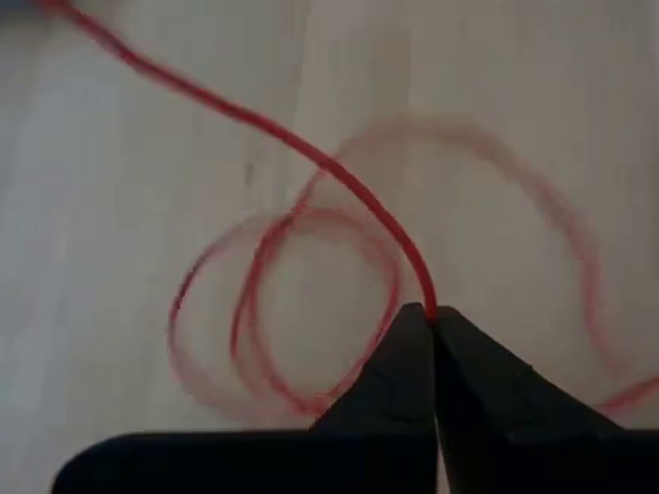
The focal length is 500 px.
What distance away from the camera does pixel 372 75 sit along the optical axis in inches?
7.45

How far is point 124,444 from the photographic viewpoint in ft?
0.12

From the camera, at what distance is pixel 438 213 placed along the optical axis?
0.542 feet

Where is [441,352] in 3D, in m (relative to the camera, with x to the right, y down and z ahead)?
(0.019, 0.018, 0.083)

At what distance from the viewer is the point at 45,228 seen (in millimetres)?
218

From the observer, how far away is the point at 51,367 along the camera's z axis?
19.7 centimetres

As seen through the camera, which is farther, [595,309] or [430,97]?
[430,97]

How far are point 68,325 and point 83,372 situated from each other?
0.81 inches

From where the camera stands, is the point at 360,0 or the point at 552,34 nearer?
the point at 552,34

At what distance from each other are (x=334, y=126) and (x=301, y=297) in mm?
66

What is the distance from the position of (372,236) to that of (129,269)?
96 millimetres

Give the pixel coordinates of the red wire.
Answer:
(428, 289)

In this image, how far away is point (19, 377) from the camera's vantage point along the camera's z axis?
0.20m

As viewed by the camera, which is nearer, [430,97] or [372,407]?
[372,407]

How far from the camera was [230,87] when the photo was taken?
0.21 metres

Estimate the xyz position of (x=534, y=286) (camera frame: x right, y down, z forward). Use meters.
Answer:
(0.064, 0.012, 0.148)

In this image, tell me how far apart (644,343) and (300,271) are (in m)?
0.11

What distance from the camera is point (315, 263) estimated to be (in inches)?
6.87
